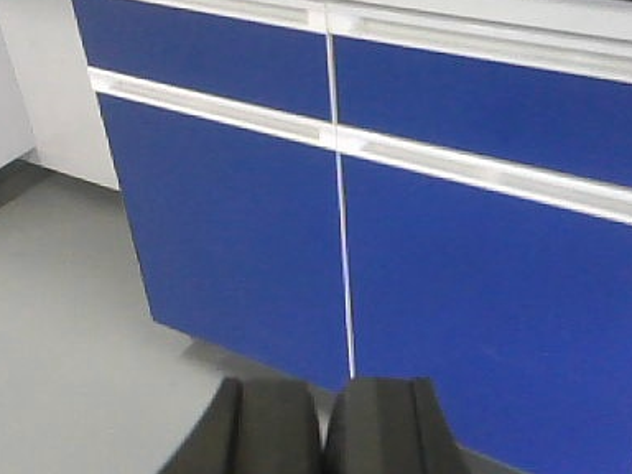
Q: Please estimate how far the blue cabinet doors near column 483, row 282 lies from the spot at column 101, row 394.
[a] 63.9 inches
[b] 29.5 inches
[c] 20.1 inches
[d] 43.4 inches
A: b
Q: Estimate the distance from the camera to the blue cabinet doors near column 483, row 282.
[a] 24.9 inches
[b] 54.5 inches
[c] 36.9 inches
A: c
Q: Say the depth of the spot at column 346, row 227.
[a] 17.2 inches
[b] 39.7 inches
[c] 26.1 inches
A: b
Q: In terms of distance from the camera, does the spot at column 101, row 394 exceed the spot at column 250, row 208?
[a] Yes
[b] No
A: a
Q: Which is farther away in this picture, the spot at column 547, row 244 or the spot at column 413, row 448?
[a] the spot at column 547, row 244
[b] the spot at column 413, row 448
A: a
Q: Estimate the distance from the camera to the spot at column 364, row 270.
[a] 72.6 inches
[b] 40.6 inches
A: b
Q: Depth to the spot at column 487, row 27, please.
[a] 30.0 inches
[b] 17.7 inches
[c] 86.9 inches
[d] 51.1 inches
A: a
